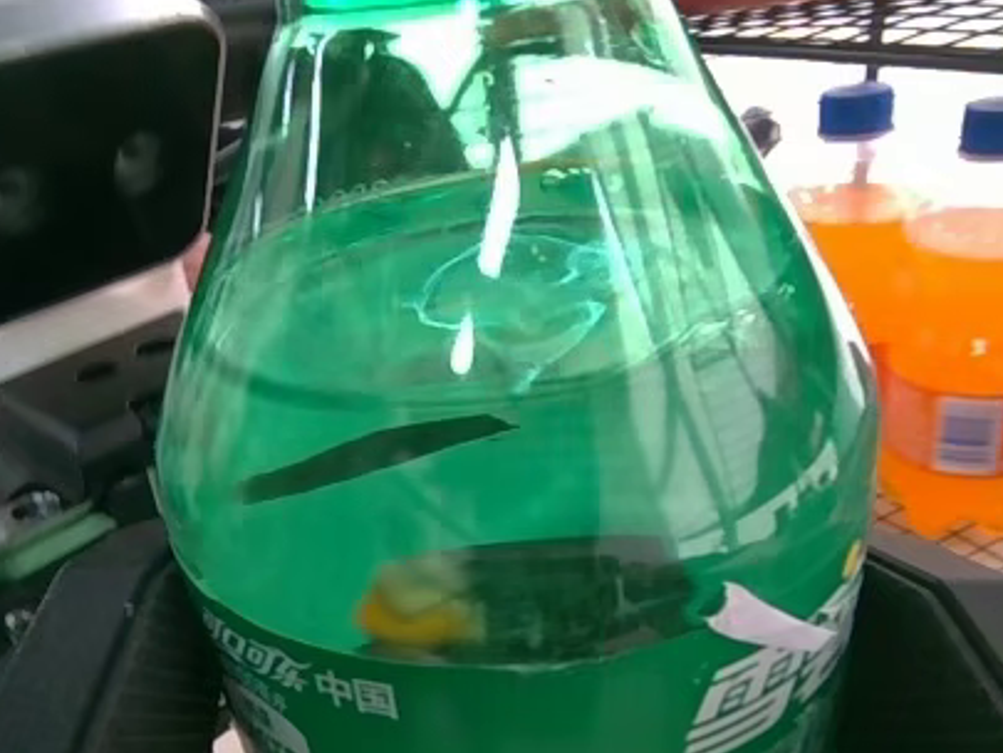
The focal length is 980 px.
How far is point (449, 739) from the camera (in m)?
0.07
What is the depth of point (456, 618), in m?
0.06
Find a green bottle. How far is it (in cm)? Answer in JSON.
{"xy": [454, 704], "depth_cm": 6.6}
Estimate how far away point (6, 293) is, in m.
0.12
